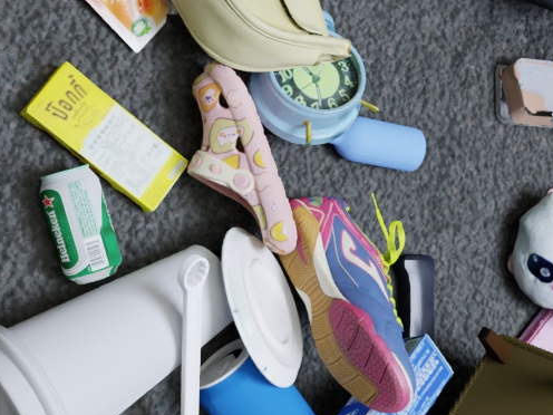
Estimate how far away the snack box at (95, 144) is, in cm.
94.8
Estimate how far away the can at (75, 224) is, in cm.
91.5
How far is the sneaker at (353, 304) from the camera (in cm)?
98.7
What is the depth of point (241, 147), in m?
0.94
